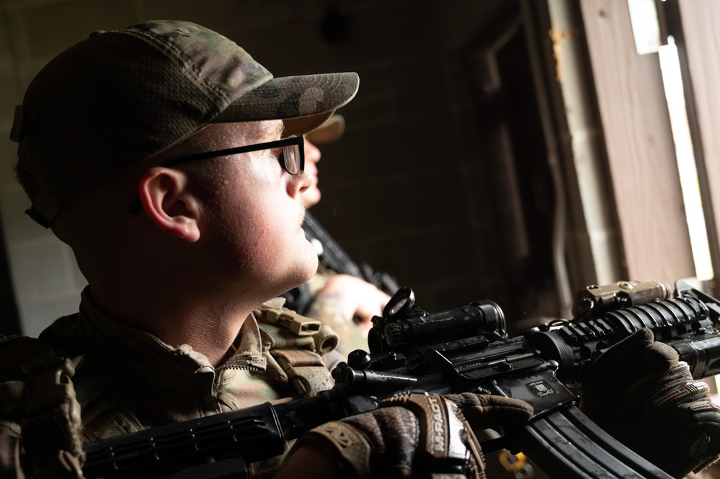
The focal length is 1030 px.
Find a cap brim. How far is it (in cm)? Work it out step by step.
Position in the image: (294, 101)
Edge pixels: (212, 120), (357, 87)
Apparent span = √((357 - 212)² + (120 - 87)²) = 149 px
Real span ≈ 11.6 cm
Depth = focal length × real span / apparent span = 1030 × 11.6 / 149 = 80.2 cm
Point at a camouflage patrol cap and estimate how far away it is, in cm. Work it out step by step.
Position in the image: (148, 104)
Edge pixels: (10, 135), (356, 75)
Apparent span = √((356 - 10)² + (135 - 75)²) = 351 px
Real span ≈ 25.9 cm
Depth = focal length × real span / apparent span = 1030 × 25.9 / 351 = 76.0 cm
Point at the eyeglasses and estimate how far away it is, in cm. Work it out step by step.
Position in the image: (285, 158)
Edge pixels: (130, 207), (304, 146)
Apparent span = √((304 - 130)² + (207 - 146)²) = 184 px
Real span ≈ 14.5 cm
Depth = focal length × real span / apparent span = 1030 × 14.5 / 184 = 81.2 cm
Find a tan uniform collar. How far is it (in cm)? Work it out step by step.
Position in the image: (160, 353)
Edge pixels: (81, 337), (264, 369)
Apparent span = √((264 - 81)² + (369 - 337)²) = 186 px
Real span ≈ 14.0 cm
Depth = focal length × real span / apparent span = 1030 × 14.0 / 186 = 77.5 cm
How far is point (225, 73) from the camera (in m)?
0.766
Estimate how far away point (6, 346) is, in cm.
76.4
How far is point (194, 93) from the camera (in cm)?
75.1
